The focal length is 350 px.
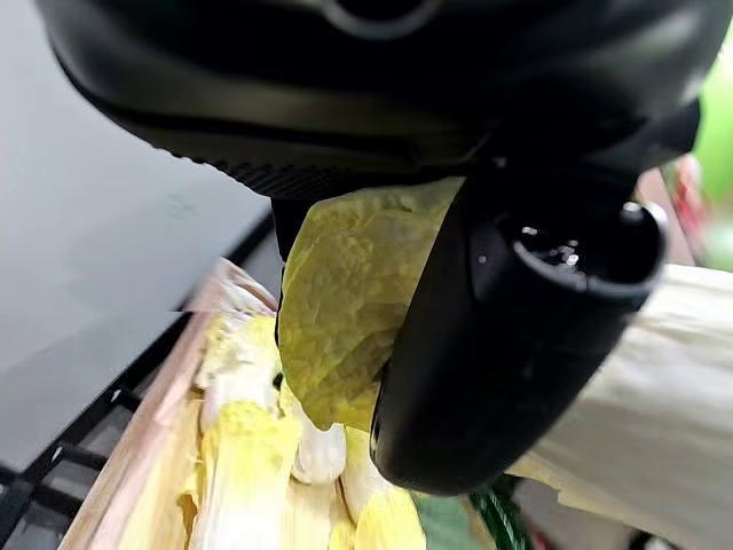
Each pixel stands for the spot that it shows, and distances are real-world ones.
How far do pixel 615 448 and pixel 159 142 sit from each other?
0.120 m

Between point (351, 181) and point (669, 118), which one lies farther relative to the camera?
point (351, 181)

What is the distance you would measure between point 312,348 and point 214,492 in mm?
260

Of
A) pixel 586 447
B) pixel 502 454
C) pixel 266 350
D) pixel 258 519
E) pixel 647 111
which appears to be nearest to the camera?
pixel 647 111

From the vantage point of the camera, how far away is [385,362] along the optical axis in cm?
8.9

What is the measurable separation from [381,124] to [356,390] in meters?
0.067

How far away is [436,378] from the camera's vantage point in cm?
6.8

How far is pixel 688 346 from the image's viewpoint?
0.089m

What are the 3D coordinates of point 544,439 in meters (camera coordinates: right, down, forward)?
(0.044, 0.041, 0.095)

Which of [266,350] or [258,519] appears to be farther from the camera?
[266,350]

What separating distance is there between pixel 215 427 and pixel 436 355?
321mm

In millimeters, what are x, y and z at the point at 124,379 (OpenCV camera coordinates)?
(-541, 190, 729)

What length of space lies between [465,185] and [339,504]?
0.524 m

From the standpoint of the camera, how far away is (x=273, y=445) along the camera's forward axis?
0.353 meters

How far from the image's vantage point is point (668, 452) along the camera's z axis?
0.281 feet

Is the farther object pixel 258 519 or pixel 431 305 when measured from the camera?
pixel 258 519

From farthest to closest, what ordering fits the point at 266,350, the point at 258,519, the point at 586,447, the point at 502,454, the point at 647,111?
the point at 266,350 → the point at 258,519 → the point at 586,447 → the point at 502,454 → the point at 647,111

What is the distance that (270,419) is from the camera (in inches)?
14.59

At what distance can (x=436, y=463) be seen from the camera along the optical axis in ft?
0.261

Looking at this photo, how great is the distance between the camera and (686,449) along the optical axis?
84 millimetres

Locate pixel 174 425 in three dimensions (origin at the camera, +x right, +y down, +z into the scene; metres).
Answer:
(-0.187, 0.123, 0.314)

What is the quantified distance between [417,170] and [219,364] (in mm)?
419

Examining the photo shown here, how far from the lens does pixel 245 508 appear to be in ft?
0.962
